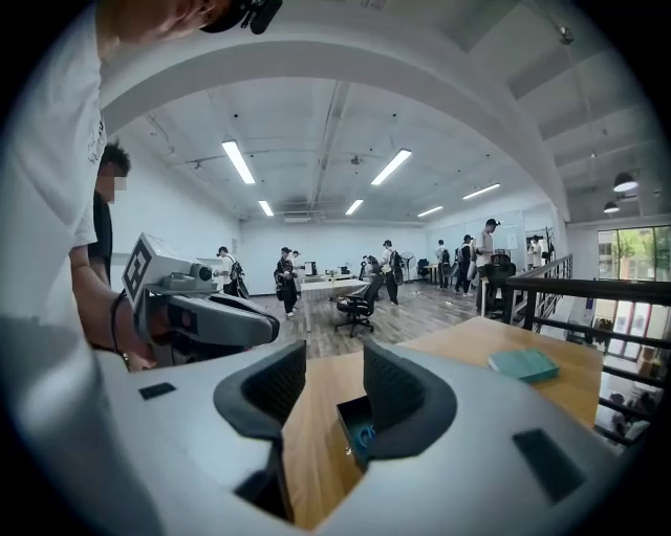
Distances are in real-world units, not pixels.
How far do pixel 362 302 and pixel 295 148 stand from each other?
3113 millimetres

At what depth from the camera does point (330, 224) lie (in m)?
5.640

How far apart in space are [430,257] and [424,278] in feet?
3.074

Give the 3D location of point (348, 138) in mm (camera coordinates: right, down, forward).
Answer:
(249, -2421, 2540)

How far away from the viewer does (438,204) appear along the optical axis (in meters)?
5.235

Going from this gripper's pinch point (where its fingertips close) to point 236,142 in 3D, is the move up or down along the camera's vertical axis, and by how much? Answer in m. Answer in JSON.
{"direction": "up", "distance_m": 1.665}

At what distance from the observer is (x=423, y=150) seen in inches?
111.11

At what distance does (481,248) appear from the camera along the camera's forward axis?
2.282 m

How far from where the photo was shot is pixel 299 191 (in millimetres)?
4359

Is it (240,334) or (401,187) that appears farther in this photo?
(401,187)

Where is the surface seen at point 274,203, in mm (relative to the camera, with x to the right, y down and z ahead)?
(-2077, -2080, 4943)

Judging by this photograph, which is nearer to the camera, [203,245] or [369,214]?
[203,245]

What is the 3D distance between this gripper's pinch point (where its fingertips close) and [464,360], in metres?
0.710

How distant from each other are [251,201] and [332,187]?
2583 mm

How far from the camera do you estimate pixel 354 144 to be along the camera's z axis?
8.928 feet

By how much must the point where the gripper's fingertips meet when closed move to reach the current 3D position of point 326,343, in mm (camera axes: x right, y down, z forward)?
(-123, 1089, 2027)

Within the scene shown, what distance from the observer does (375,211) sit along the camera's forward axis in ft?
18.583

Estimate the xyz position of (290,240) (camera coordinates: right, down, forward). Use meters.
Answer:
(-1.601, -0.888, 5.499)

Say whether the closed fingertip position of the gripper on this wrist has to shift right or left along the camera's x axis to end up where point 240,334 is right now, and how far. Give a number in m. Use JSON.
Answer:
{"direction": "left", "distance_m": 0.073}

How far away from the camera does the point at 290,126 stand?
203.4 centimetres

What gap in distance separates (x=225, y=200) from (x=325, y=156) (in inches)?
121.21

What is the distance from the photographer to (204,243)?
3140 mm

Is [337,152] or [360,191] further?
[360,191]

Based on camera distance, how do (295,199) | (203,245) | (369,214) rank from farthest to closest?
(369,214), (295,199), (203,245)

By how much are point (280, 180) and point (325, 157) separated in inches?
54.70

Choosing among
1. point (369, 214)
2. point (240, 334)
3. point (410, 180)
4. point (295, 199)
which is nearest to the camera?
point (240, 334)

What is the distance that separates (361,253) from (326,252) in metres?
1.265
